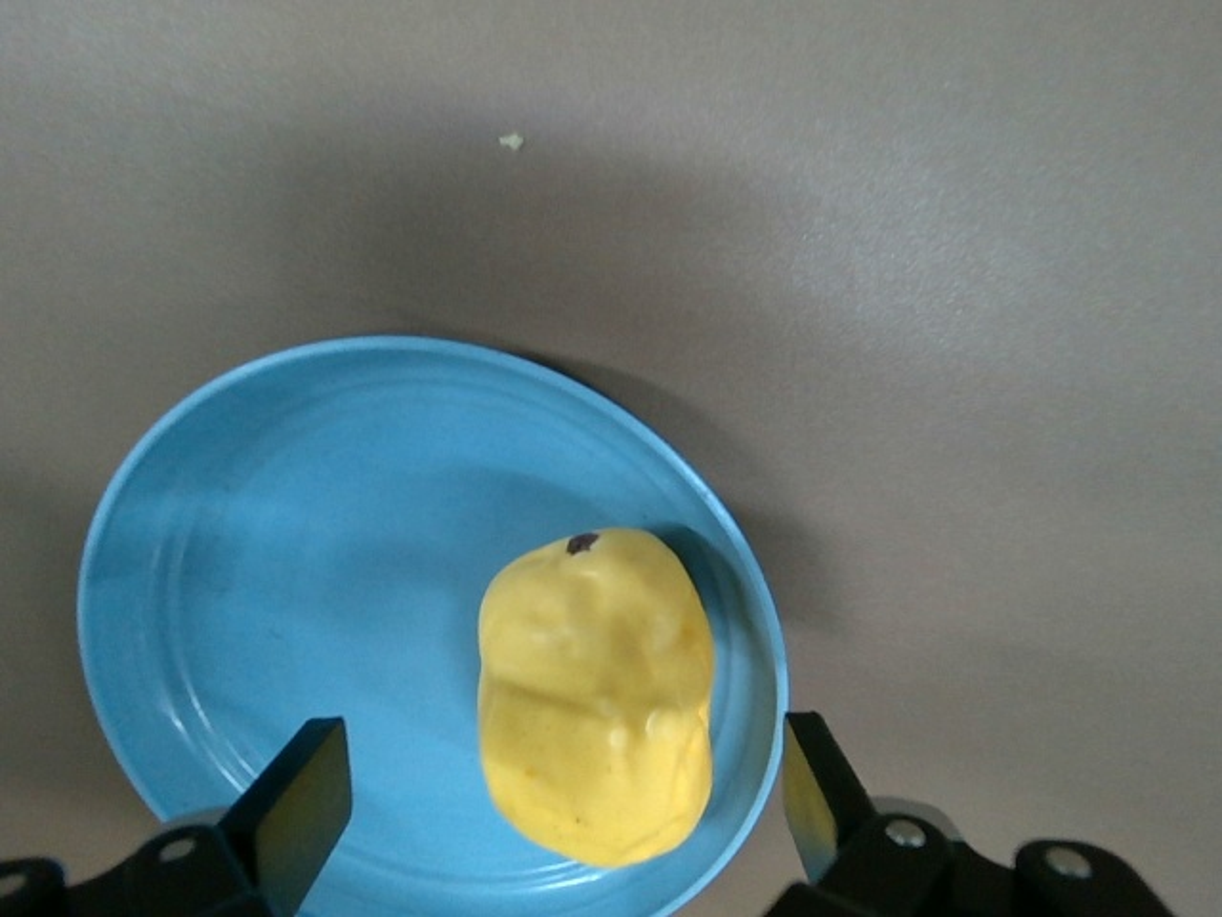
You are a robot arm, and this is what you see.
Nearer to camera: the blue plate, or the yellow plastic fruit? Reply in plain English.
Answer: The yellow plastic fruit is nearer the lens.
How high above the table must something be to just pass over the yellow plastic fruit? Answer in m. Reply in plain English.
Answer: Its top is 0.05 metres up.
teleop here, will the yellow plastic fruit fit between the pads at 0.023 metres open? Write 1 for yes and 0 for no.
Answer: 0
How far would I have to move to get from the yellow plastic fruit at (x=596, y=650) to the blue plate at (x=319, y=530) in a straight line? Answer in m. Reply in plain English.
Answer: Somewhere around 0.10 metres.
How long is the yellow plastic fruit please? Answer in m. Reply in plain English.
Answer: Roughly 0.08 metres at its longest.
